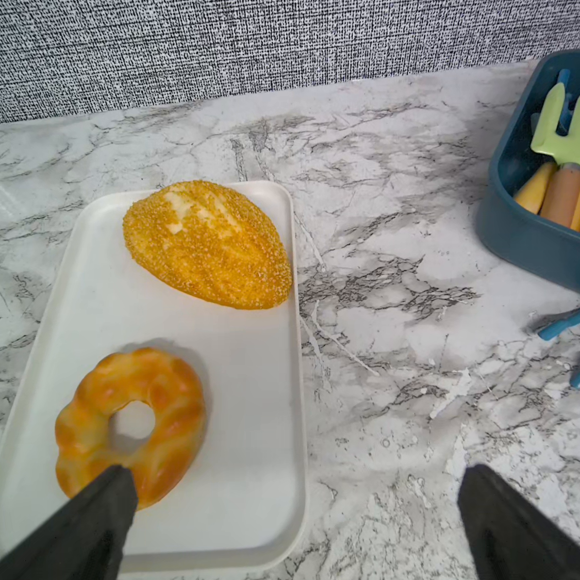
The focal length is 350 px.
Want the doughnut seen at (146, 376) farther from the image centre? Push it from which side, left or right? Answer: Right
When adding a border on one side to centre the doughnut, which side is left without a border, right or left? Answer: Right
